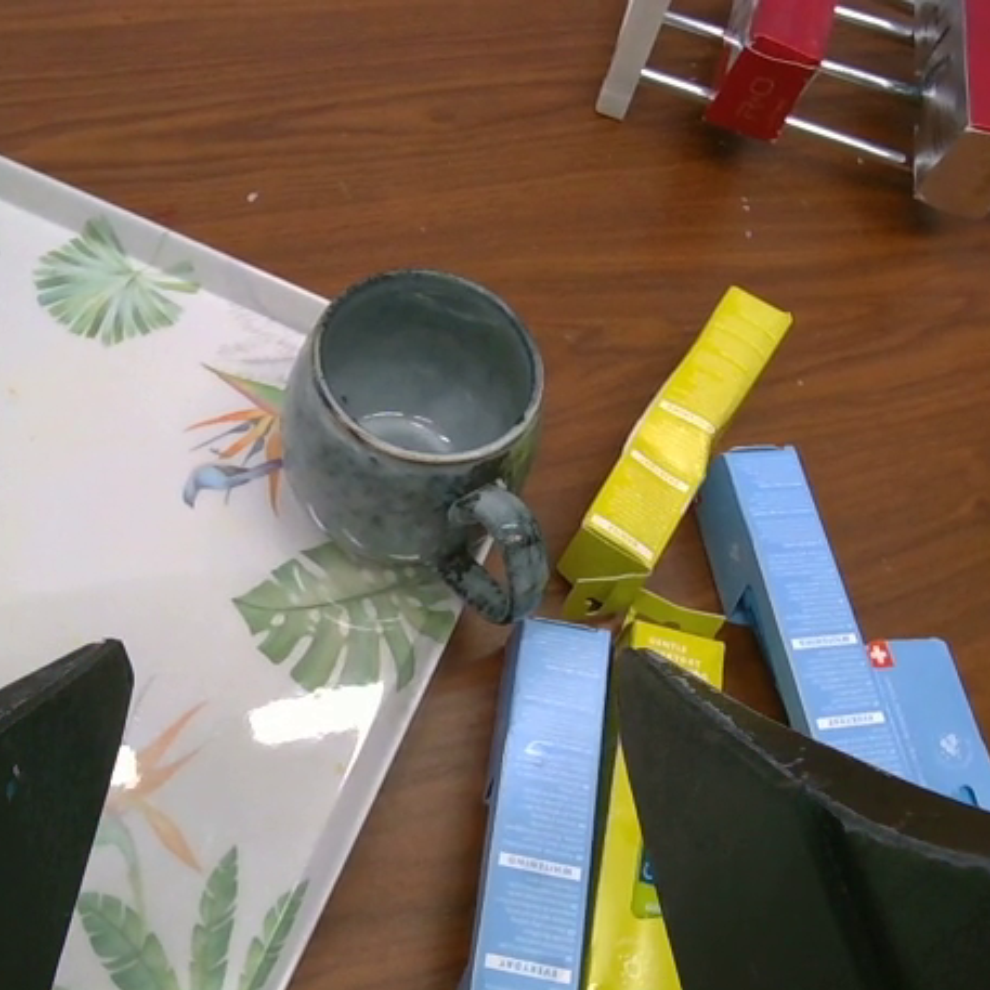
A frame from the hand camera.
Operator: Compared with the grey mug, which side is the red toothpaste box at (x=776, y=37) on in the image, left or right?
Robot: right
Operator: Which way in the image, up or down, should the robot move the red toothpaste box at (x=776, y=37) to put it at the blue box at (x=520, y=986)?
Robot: down
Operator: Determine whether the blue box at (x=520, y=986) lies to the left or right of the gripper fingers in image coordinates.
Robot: right
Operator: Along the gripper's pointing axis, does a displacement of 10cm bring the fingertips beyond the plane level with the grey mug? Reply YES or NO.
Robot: NO
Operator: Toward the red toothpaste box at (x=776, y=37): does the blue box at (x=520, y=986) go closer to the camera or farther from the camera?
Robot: farther
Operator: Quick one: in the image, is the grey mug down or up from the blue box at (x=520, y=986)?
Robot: up
